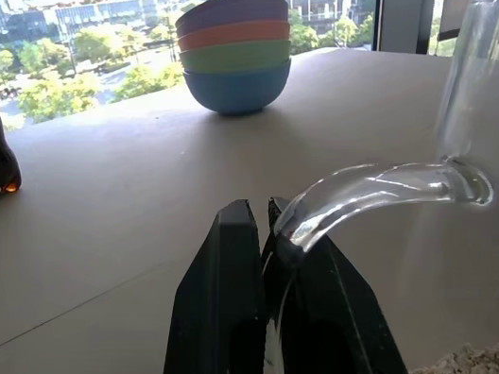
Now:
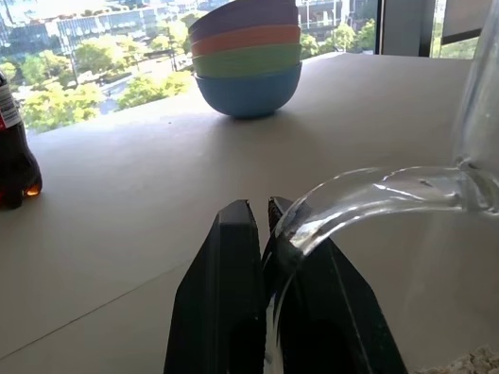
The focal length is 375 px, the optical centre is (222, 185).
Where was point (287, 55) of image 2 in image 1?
[276, 51]
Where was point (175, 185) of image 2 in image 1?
[153, 185]
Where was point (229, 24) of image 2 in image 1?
[216, 18]
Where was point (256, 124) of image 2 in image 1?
[244, 121]
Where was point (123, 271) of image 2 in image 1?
[88, 276]
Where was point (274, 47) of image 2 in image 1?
[262, 43]
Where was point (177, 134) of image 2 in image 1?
[163, 130]
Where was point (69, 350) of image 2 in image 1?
[23, 359]
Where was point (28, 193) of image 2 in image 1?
[7, 189]
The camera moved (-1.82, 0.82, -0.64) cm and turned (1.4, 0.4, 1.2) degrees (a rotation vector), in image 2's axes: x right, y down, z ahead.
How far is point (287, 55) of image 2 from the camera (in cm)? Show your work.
Match in image 1: (276, 51)
Lens distortion: small
Corrected for the turn = (276, 51) rotated by (-1.4, -0.4, -1.2) degrees = (270, 60)
Shift in x = 270 − 287 = -17 px
Pixels from centre = 270 − 222 = 48 px
Depth = (focal length × move right − pixels from centre × move ahead) ÷ shift = (375 × (-1.82) − 48 × (-0.64)) ÷ (-17) = (-682.5 − (-30.72)) ÷ (-17) = -651.78 ÷ (-17) = 38.3 cm
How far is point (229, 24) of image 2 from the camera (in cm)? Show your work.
Match in image 1: (216, 18)
Lens distortion: small
Corrected for the turn = (216, 18) rotated by (-1.4, -0.4, -1.2) degrees = (210, 29)
Shift in x = 210 − 229 = -19 px
Pixels from centre = 210 − 222 = -12 px
Depth = (focal length × move right − pixels from centre × move ahead) ÷ shift = (375 × (-1.82) − (-12) × (-0.64)) ÷ (-19) = (-682.5 − 7.68) ÷ (-19) = -690.18 ÷ (-19) = 36.3 cm
